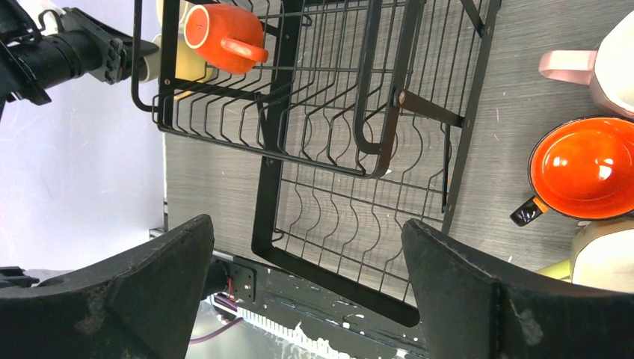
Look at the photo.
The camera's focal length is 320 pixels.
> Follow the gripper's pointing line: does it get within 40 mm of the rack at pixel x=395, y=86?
No.
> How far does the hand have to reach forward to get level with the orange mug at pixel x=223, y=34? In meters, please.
0.209 m.
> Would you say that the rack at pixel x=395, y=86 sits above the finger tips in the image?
Yes.
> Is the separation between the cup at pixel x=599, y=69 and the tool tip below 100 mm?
No.
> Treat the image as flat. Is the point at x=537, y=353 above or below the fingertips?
Below.
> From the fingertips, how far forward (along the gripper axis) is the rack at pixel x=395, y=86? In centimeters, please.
9.0 cm.
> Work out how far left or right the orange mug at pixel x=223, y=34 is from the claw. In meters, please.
0.078 m left.
